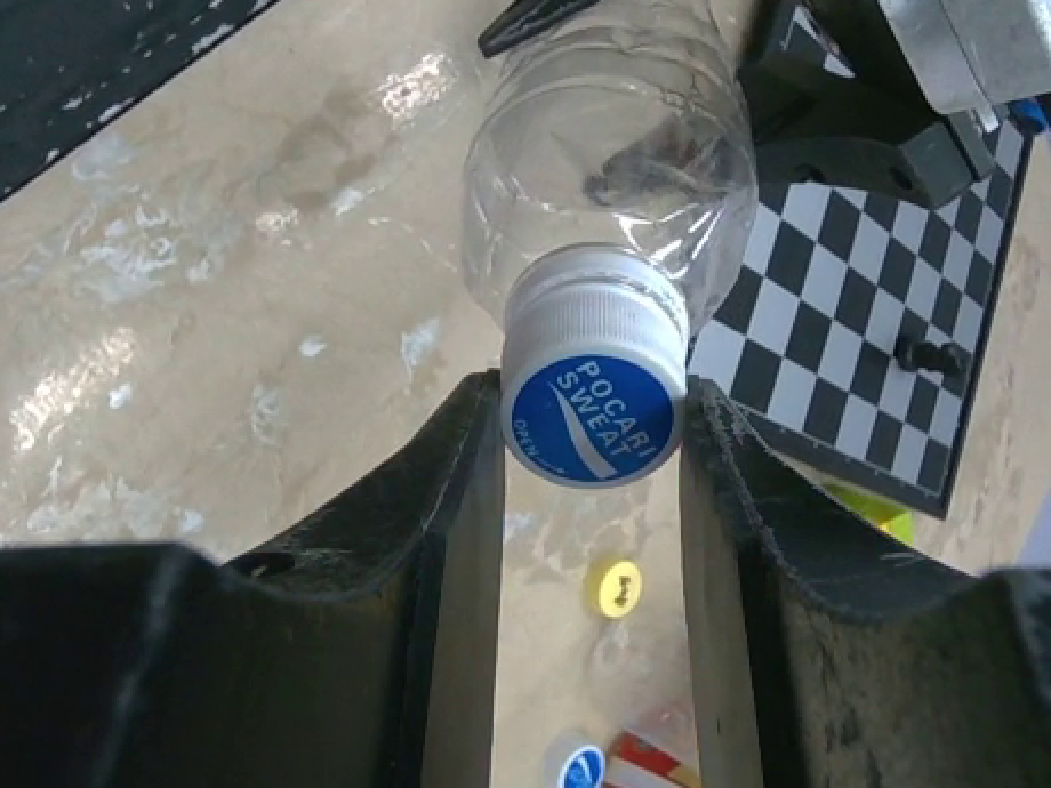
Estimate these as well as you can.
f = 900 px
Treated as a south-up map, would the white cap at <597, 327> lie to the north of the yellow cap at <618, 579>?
no

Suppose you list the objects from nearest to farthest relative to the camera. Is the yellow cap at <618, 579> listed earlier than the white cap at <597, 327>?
no

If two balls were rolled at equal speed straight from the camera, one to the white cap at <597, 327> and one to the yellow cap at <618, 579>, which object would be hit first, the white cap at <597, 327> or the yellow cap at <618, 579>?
the white cap

